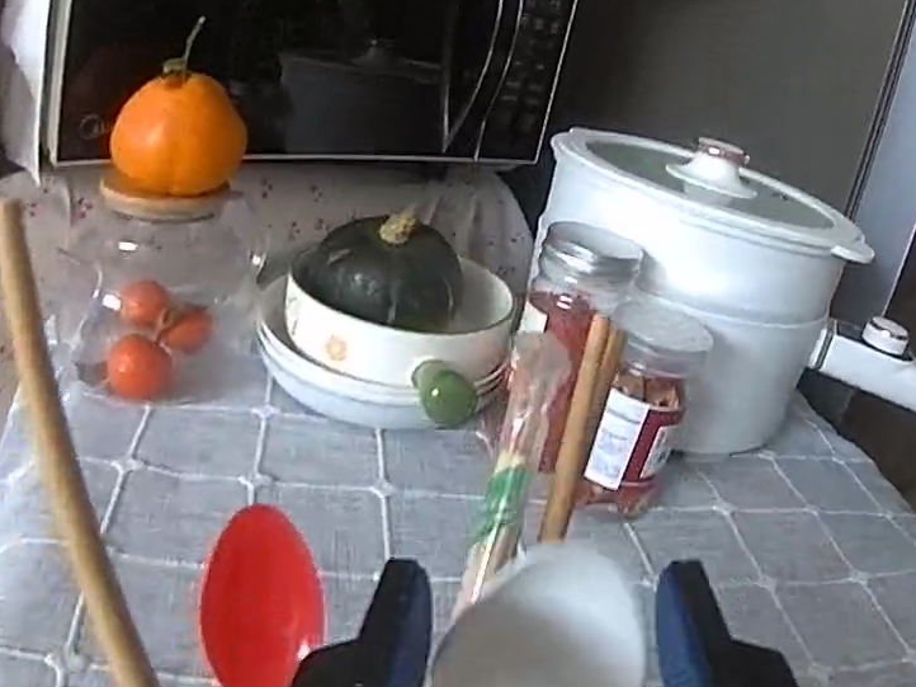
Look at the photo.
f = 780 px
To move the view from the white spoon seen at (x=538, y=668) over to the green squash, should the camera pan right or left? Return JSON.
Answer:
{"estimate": "left"}
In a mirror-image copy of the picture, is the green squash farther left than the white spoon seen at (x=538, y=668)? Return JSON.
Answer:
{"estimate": "no"}
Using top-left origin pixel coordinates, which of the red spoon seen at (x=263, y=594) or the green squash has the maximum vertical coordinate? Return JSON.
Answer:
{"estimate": "the red spoon"}
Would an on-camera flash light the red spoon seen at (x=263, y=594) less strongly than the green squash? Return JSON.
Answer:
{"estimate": "no"}
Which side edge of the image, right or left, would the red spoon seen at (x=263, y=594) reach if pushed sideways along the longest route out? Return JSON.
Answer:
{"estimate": "right"}
